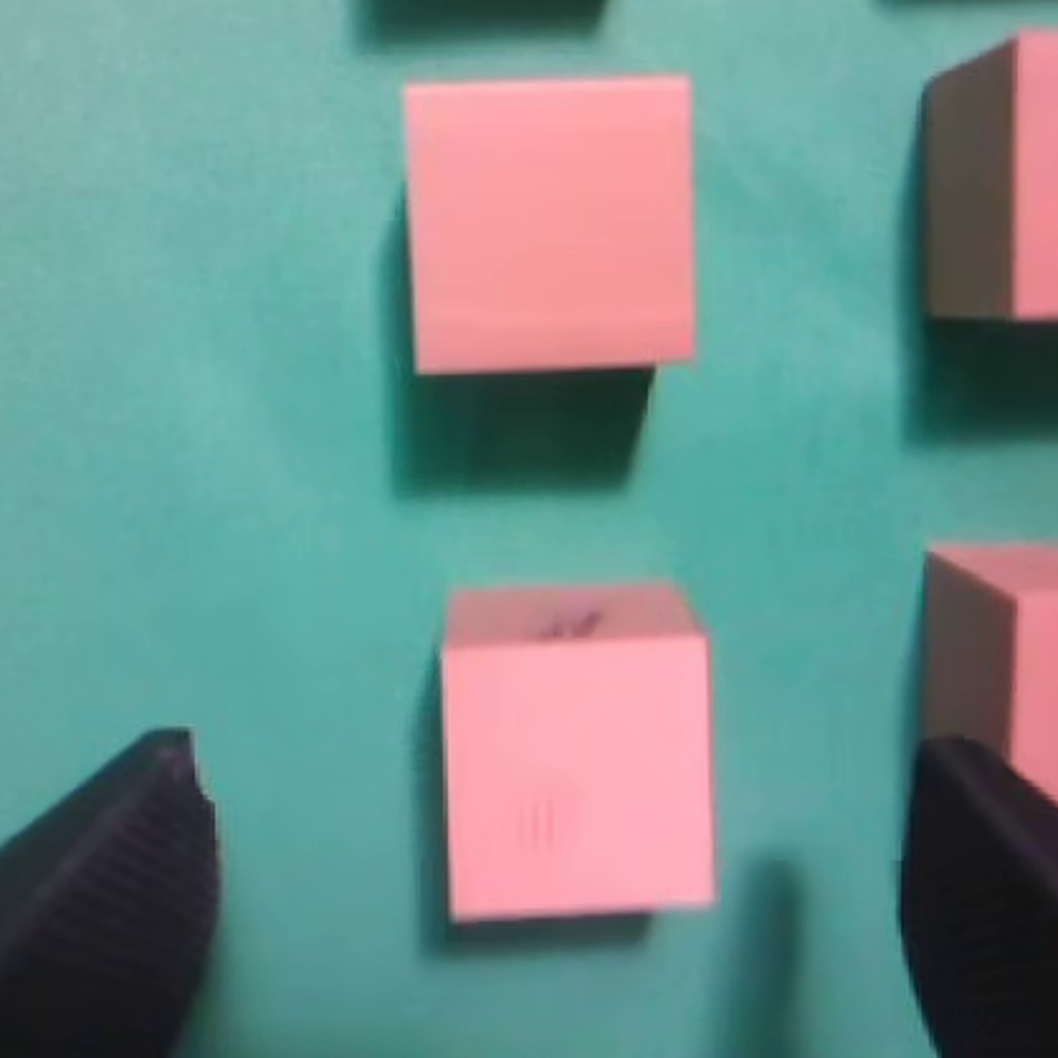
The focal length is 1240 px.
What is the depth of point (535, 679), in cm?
13.9
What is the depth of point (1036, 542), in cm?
16.9
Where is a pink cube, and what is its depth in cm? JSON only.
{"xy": [573, 687], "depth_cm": 13.9}
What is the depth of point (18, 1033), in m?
0.079
